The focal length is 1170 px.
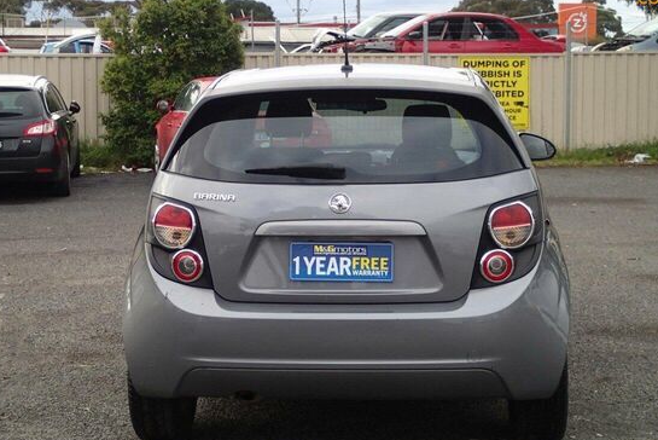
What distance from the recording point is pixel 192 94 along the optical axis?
15.3m

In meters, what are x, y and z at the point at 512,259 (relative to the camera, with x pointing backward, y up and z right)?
(-4.50, -0.15, 0.71)

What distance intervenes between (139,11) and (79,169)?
277 centimetres

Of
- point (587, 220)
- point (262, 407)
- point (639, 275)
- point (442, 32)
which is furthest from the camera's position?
point (442, 32)

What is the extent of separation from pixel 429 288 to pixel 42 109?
36.1 feet

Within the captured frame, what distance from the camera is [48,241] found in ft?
36.8

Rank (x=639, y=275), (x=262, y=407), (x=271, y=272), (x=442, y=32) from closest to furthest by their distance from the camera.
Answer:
(x=271, y=272)
(x=262, y=407)
(x=639, y=275)
(x=442, y=32)

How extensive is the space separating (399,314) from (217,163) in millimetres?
951

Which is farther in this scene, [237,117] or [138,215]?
[138,215]

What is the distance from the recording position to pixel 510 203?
4.53 meters

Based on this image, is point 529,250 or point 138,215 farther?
point 138,215

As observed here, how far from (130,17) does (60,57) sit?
1.57m

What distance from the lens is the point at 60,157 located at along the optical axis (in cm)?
1444

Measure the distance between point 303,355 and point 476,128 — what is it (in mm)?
1173

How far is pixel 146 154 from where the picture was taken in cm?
1814

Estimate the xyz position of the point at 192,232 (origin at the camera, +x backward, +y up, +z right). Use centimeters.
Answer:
(-454, -5, -53)

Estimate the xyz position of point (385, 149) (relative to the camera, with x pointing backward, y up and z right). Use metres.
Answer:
(-4.75, 0.29, 0.23)

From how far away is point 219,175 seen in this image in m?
4.63

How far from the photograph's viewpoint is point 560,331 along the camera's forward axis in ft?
15.2

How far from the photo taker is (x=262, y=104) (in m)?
4.84

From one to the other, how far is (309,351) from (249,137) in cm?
92

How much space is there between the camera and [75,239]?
11260 millimetres

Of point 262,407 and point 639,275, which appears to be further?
point 639,275
